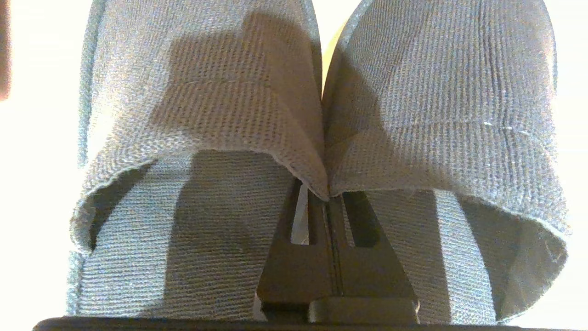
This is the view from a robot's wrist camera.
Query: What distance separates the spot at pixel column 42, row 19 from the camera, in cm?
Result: 27.8 centimetres
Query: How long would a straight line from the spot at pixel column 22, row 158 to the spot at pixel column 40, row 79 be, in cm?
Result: 8.4 centimetres
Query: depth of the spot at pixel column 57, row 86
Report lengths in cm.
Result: 28.7 centimetres
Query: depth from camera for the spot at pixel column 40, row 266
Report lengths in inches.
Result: 12.3 inches
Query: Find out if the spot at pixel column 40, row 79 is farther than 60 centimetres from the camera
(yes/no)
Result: No
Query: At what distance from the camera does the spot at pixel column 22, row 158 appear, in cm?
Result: 30.3 centimetres
